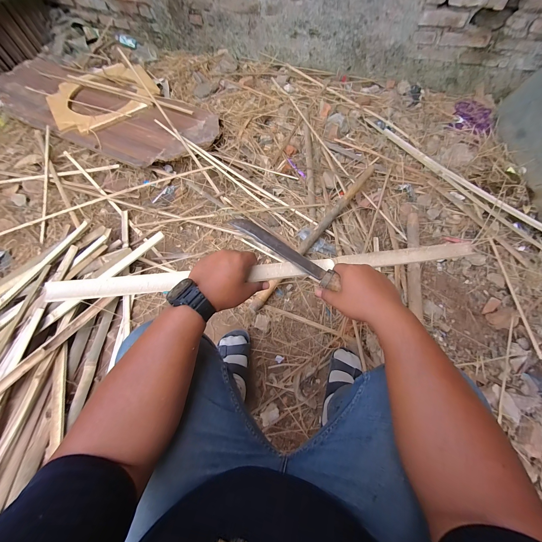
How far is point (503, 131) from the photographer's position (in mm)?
1132

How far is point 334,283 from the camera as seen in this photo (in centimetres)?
40.7

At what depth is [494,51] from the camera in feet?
3.571

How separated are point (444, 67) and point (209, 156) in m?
1.223

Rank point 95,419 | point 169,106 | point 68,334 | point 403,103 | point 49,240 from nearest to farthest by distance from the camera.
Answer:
point 95,419, point 68,334, point 49,240, point 169,106, point 403,103

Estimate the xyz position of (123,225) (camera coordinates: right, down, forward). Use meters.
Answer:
(-0.590, -0.183, 0.967)

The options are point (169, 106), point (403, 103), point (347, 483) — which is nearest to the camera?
point (347, 483)

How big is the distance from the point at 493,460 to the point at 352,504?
189 millimetres

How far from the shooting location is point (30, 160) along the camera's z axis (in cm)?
106.9

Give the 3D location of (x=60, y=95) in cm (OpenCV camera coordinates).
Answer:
(-101.3, -84.3, 116.3)

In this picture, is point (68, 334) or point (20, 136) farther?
point (20, 136)

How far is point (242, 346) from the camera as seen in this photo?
0.744m

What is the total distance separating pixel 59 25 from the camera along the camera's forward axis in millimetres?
1371

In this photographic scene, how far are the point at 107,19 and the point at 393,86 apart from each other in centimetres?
164.1

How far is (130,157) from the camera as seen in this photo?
40.46 inches

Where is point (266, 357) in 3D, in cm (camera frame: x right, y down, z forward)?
(-1.4, 27.7, 77.6)

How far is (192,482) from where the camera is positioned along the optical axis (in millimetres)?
335

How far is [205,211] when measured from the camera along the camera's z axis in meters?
1.014

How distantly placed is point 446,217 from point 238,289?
99.1cm

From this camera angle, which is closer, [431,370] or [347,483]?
[431,370]

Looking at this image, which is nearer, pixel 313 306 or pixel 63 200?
pixel 313 306

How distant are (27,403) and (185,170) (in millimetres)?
983

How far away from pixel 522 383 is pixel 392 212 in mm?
683
